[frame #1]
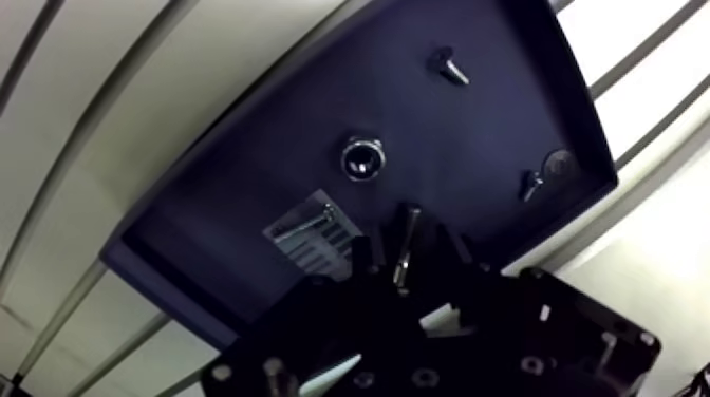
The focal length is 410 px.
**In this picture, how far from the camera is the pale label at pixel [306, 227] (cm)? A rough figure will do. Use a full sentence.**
In camera coordinates, the pale label at pixel [306, 227] has a depth of 19 cm.

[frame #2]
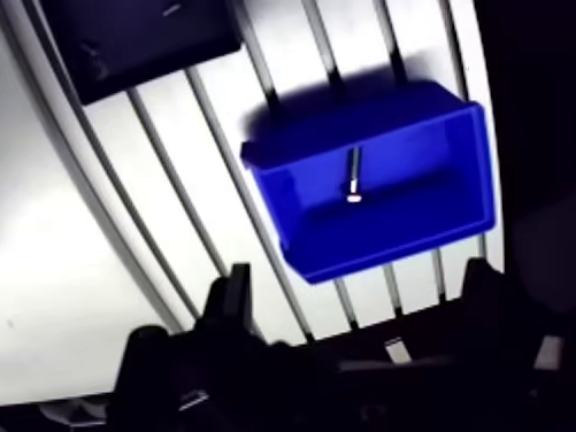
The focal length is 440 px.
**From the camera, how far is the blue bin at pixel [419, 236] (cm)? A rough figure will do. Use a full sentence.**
The blue bin at pixel [419, 236] sits 32 cm from the camera.

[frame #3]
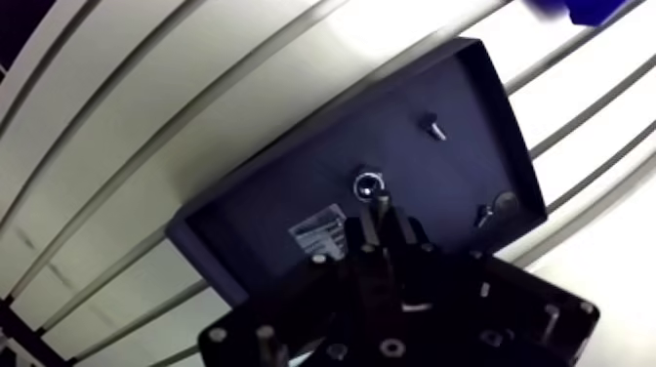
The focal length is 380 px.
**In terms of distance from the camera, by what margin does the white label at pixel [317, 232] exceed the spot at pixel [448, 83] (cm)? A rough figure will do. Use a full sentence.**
Measured from the camera, the white label at pixel [317, 232] sits behind the spot at pixel [448, 83] by 4 cm.

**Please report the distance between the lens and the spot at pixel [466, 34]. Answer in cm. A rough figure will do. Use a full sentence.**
The depth of the spot at pixel [466, 34] is 19 cm.

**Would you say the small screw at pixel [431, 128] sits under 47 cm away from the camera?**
yep

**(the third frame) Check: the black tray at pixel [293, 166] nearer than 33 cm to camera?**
yep

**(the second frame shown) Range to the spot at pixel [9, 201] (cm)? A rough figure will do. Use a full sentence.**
The depth of the spot at pixel [9, 201] is 35 cm.

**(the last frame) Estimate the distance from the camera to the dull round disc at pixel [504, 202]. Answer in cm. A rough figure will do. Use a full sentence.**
Judging by eye, the dull round disc at pixel [504, 202] is 23 cm from the camera.

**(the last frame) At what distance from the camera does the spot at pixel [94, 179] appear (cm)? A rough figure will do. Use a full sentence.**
Measured from the camera, the spot at pixel [94, 179] is 23 cm away.

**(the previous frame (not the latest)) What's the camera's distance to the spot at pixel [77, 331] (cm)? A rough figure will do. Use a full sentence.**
Seen from the camera, the spot at pixel [77, 331] lies at a depth of 43 cm.

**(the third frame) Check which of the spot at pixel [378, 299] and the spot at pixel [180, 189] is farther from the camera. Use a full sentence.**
Of the pair the spot at pixel [378, 299] and the spot at pixel [180, 189], the one farther out is the spot at pixel [180, 189].

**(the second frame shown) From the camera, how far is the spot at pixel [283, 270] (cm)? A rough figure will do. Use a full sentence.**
The distance between the lens and the spot at pixel [283, 270] is 42 cm.

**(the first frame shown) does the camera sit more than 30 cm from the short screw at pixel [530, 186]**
nope

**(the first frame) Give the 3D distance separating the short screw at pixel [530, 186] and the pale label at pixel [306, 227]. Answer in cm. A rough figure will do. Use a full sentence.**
Going straight from the short screw at pixel [530, 186] to the pale label at pixel [306, 227] covers 11 cm.

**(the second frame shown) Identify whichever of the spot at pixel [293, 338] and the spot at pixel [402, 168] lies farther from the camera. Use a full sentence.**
As for the spot at pixel [293, 338] and the spot at pixel [402, 168], the farther away is the spot at pixel [293, 338].

